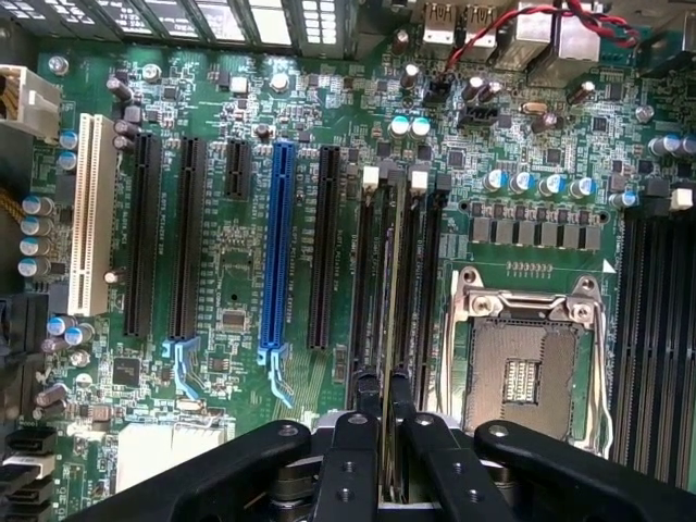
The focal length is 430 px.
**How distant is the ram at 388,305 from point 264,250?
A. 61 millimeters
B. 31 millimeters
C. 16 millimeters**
A

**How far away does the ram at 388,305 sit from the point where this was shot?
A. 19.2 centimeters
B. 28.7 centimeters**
A

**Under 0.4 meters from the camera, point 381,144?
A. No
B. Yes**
B

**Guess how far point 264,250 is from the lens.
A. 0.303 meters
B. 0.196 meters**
B

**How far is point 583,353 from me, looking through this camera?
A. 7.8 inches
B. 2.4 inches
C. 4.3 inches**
A

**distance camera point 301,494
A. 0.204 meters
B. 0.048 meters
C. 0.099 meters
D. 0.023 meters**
C

